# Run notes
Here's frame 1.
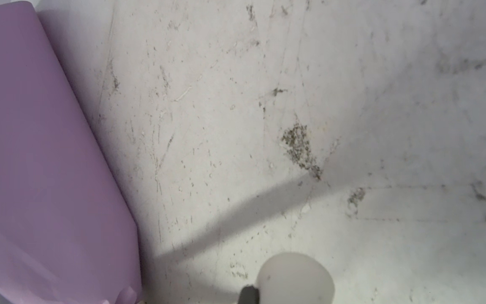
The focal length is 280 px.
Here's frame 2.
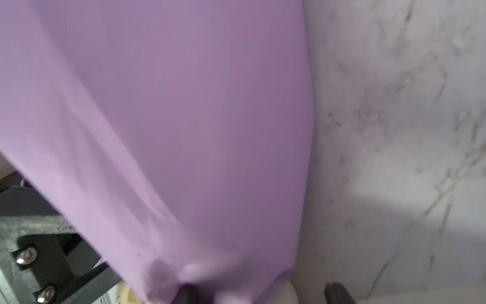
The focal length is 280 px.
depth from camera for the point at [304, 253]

It's roughly 0.123 m from the lens.

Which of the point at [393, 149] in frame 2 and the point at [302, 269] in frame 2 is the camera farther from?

Farther: the point at [302, 269] in frame 2

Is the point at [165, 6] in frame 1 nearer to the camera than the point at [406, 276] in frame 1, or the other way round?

The point at [406, 276] in frame 1 is nearer.

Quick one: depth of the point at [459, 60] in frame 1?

Somewhere near 0.091 m.

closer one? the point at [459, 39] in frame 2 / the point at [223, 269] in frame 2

I'd say the point at [459, 39] in frame 2.

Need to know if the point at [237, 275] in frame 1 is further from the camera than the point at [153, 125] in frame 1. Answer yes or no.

No.

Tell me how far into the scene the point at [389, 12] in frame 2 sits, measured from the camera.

About 0.081 m from the camera.

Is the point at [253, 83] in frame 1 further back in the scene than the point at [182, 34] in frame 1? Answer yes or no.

No.

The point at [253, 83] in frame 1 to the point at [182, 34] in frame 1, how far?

Looks like 0.068 m.

